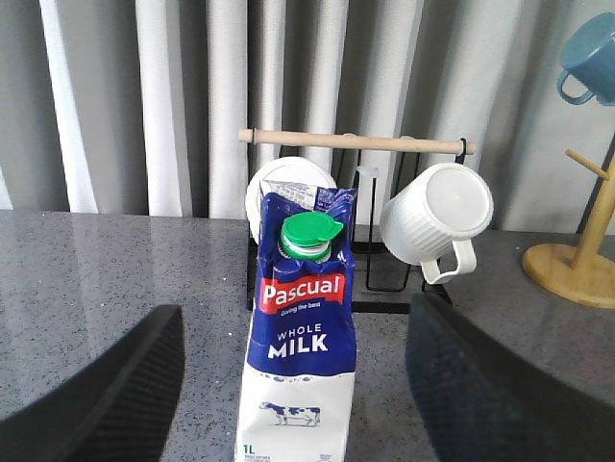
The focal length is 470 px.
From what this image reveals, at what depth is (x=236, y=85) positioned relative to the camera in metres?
0.58

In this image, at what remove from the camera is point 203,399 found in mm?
395

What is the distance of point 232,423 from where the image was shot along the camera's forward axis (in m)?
0.38

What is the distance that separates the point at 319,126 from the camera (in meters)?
0.62

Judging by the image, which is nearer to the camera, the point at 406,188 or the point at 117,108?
the point at 406,188

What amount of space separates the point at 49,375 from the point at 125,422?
0.39 meters

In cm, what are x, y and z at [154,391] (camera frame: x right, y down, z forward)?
(-2.9, 3.5, 9.1)

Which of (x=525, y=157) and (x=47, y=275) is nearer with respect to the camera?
(x=47, y=275)

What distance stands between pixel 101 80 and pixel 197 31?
0.13m

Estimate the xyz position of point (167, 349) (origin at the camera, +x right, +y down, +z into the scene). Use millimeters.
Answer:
(-29, 29, 99)

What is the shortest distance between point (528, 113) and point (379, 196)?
24.0 centimetres

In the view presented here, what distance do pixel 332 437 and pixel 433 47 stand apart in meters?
0.50

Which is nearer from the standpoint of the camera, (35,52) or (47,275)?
(47,275)

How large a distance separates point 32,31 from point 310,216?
1.684 ft

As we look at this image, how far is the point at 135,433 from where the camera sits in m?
0.08

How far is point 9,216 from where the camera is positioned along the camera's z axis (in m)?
0.64

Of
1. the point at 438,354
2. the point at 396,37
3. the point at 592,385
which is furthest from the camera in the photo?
the point at 396,37

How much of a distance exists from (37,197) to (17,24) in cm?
22.8

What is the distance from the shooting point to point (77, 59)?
560 millimetres

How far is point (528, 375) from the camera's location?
0.259 feet

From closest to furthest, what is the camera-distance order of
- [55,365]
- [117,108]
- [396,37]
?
[55,365], [396,37], [117,108]

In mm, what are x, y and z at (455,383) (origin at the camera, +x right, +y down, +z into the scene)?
(28, 33, 89)

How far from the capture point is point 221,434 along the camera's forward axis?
1.202ft
